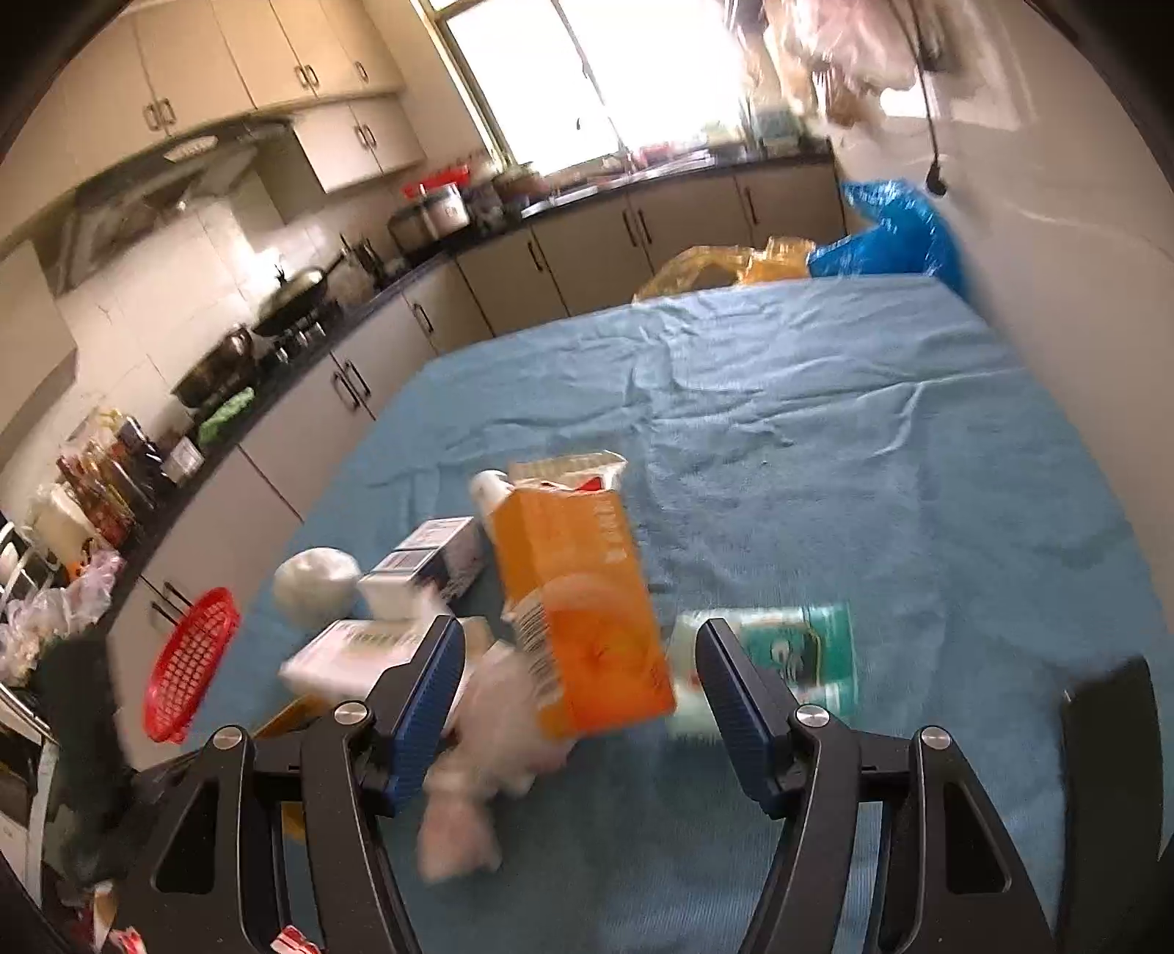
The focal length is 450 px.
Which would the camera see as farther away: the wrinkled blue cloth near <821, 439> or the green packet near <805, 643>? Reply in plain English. Given the wrinkled blue cloth near <821, 439> and the green packet near <805, 643>, the farther one from the lens is the wrinkled blue cloth.
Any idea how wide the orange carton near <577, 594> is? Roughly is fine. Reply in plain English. The real-world width of the orange carton near <577, 594> is close to 5 cm.
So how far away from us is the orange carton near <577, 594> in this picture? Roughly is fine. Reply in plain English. From where the picture was taken, the orange carton near <577, 594> is about 17 cm away.
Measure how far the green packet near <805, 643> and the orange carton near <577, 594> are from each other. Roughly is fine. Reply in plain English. The distance from the green packet near <805, 643> to the orange carton near <577, 594> is 9 cm.
